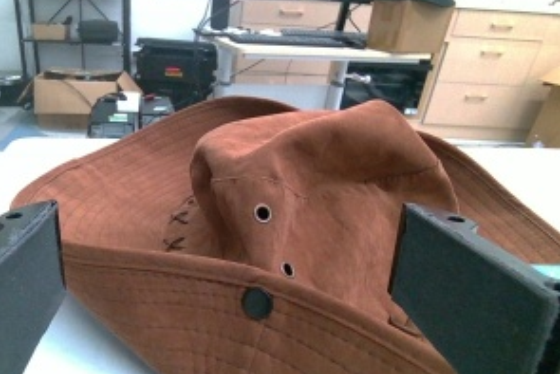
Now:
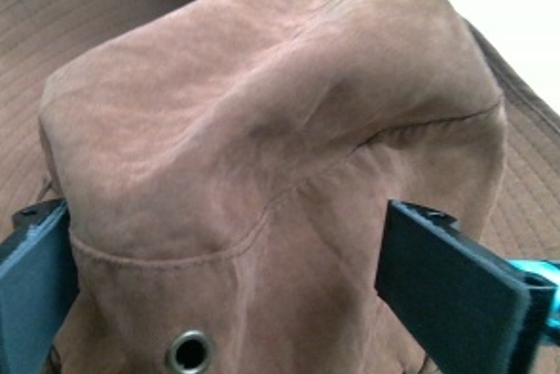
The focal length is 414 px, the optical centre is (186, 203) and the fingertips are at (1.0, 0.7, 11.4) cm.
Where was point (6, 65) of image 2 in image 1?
[152, 158]
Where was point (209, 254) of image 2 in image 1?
[274, 179]
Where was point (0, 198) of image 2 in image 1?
[144, 222]
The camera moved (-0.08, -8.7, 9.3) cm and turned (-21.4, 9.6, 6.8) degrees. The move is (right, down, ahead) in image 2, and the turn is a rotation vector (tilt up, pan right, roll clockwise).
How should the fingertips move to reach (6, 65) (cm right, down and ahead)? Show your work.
Match in image 1: (152, 158)
Lens distortion: small
Corrected for the turn = (152, 158) rotated by (21.4, -9.6, -6.8) degrees = (55, -8)
Shift in y = -8 - 65 = -73 px
Pixels from centre = -8 - 203 = -211 px
Depth = (focal length * move down - pixels from centre * move ahead) / shift = (414 * (-8.7) - (-211) * 9.3) / (-73) = (-3601.8 - (-1962.3)) / (-73) = -1639.5 / (-73) = 22.5 cm
Right of the camera ≈ -9.9 cm
Down from the camera ≈ -7.6 cm
From the fingertips = (right, down, depth) - fingertips = (-9.9, -7.6, 22.5) - (1.0, 0.7, 11.4) = (-10.9, -8.3, 11.1) cm
Between the fingers? no
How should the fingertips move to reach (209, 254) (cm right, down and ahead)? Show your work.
Match in image 1: (274, 179)
Lens distortion: small
Corrected for the turn = (274, 179) rotated by (21.4, -9.6, -6.8) degrees = (194, 8)
Shift in y = 8 - 254 = -246 px
Pixels from centre = 8 - 203 = -195 px
Depth = (focal length * move down - pixels from centre * move ahead) / shift = (414 * (-8.7) - (-195) * 9.3) / (-246) = (-3601.8 - (-1813.5)) / (-246) = -1788.3 / (-246) = 7.3 cm
Right of the camera = (x - centre x) * depth / focal length = (209 - 186) * 7.3 / 414 = 0.4 cm
Down from the camera = (y - centre y) * depth / focal length = (254 - 203) * 7.3 / 414 = 0.9 cm
From the fingertips = (right, down, depth) - fingertips = (0.4, 0.9, 7.3) - (1.0, 0.7, 11.4) = (-0.6, 0.2, -4.1) cm
Between the fingers? maybe
